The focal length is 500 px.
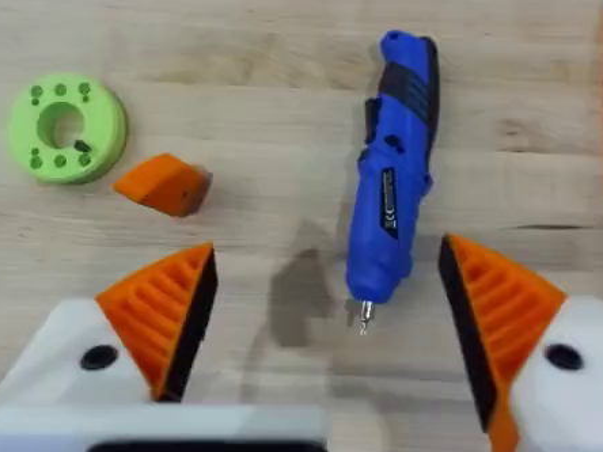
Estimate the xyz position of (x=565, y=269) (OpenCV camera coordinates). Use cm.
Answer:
(20.4, 3.4, 37.8)

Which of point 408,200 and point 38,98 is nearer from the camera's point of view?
point 408,200

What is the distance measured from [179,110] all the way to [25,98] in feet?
0.391

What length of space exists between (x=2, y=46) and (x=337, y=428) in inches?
16.40

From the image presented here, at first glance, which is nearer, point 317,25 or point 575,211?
point 575,211

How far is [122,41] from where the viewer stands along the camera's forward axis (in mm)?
419

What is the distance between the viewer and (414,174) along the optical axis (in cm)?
35.4

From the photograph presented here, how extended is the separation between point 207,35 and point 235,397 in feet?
0.961

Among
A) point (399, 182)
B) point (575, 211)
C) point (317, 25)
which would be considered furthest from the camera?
point (317, 25)

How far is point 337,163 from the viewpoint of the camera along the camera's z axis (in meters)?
0.397

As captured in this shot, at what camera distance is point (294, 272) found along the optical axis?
0.390 m

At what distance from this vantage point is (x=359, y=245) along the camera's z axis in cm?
34.8

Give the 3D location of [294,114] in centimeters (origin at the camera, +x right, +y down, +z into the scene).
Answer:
(-0.6, -9.1, 40.3)

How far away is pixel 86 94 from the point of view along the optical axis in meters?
0.406

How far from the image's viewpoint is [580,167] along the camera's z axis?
384 millimetres

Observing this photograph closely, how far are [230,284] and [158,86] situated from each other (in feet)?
0.571

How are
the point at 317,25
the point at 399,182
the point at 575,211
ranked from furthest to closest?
the point at 317,25 → the point at 575,211 → the point at 399,182

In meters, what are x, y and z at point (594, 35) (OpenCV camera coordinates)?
(0.237, -0.154, 0.395)

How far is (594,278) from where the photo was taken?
0.375 meters

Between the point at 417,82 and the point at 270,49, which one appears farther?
the point at 270,49

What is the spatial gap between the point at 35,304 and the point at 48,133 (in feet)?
0.452

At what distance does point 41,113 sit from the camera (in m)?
0.396

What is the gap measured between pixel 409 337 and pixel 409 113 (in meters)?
0.169
